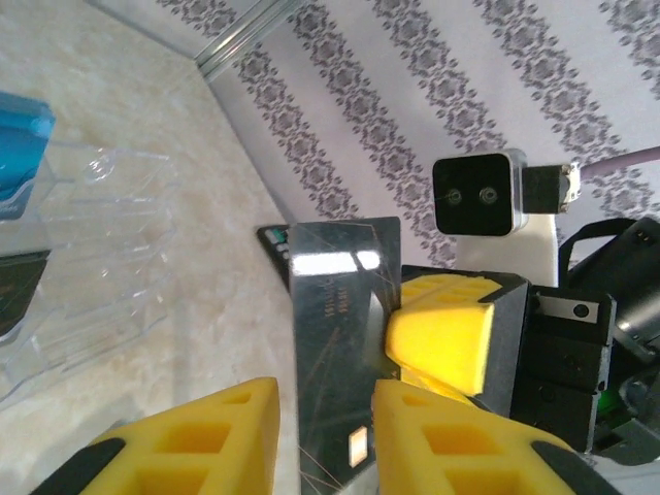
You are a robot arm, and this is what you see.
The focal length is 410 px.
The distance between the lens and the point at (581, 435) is 0.162 meters.
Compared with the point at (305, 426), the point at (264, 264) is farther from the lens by 0.434 meters.
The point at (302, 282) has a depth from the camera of 0.110 meters.
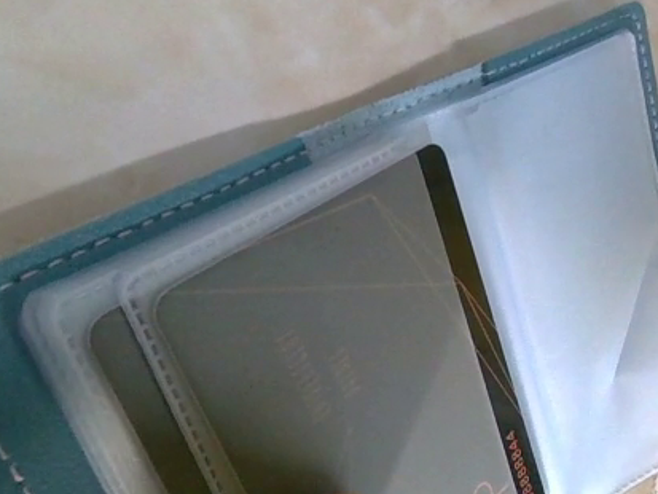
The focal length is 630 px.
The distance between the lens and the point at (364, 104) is 0.111 meters.
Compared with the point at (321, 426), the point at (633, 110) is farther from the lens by 0.051 meters.
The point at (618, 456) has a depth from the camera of 0.134 meters.
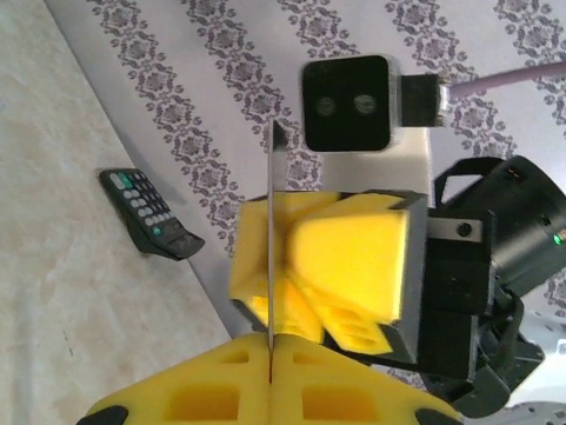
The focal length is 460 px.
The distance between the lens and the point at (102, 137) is 0.613 meters.
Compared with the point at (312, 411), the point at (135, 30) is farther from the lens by 0.650 meters.
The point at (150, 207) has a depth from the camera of 0.589 meters.
